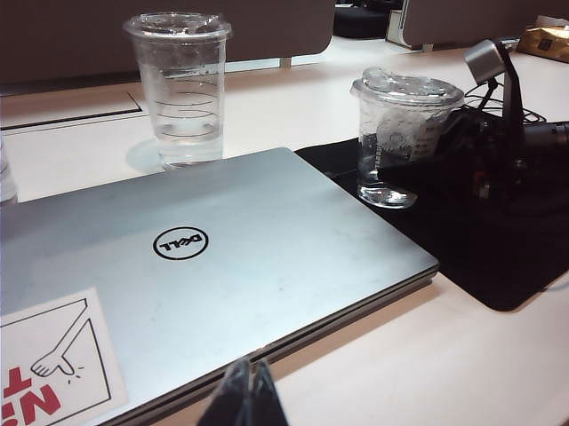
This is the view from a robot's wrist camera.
**To get my fingers lined up with the laptop at (216, 262), which way and how far do I move sideways? Give it in cm. Roughly is fine.**
left: 5

**Suppose you drive the end effector forward by 23 centimetres. Would you still come up short of the laptop at (216, 262)?**
no

